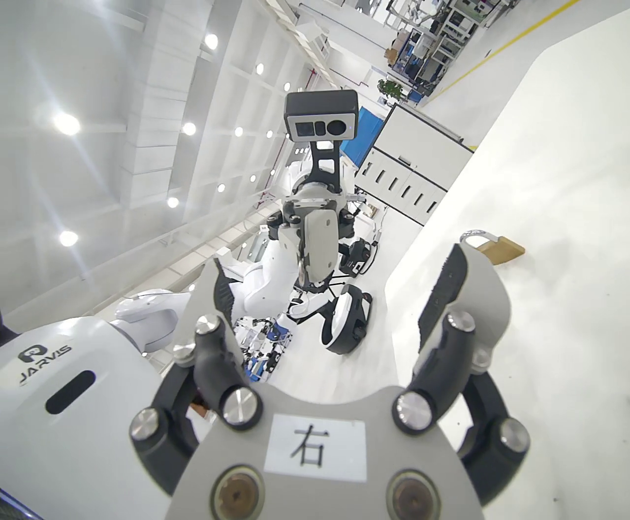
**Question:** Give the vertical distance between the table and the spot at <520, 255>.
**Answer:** about 0 mm

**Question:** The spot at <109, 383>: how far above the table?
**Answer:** about 407 mm

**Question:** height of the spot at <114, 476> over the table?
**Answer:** about 319 mm

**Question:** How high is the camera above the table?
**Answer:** about 219 mm

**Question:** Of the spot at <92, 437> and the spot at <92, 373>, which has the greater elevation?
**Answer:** the spot at <92, 373>

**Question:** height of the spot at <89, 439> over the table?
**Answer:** about 373 mm

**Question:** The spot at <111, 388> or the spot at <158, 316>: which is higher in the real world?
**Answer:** the spot at <158, 316>

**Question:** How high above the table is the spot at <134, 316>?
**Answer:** about 509 mm

